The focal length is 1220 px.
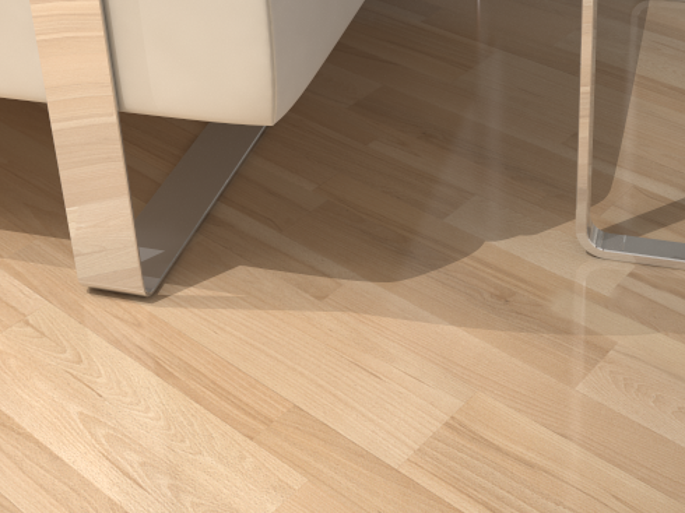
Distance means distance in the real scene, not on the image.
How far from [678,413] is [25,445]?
48cm

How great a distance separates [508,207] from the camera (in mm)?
1162

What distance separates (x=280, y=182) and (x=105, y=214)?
0.23 meters

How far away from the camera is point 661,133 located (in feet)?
4.08

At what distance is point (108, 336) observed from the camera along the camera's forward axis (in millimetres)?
1058

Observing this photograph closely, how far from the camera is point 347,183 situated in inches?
47.6

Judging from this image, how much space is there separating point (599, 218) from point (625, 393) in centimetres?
22

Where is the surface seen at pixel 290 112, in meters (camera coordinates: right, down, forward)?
(-0.06, -0.15, 1.32)

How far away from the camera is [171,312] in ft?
3.53

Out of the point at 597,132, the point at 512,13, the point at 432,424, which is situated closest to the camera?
the point at 432,424

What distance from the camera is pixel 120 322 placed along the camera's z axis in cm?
107

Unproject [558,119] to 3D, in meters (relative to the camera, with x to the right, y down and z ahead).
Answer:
(0.23, -0.14, 1.28)

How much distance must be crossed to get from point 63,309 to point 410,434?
1.07 ft

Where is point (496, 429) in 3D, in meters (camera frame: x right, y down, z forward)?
(0.11, 0.12, 0.95)

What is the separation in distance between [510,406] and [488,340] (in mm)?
72

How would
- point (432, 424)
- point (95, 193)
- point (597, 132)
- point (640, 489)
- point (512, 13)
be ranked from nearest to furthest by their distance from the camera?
point (640, 489) → point (432, 424) → point (95, 193) → point (597, 132) → point (512, 13)

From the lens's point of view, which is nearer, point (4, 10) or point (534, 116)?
point (4, 10)

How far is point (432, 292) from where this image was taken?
3.52 ft

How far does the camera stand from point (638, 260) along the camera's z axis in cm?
108

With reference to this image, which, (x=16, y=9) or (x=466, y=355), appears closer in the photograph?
(x=16, y=9)

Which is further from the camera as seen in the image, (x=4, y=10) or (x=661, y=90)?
(x=661, y=90)

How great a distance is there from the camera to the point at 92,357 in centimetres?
104

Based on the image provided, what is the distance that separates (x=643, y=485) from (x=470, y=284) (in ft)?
0.79
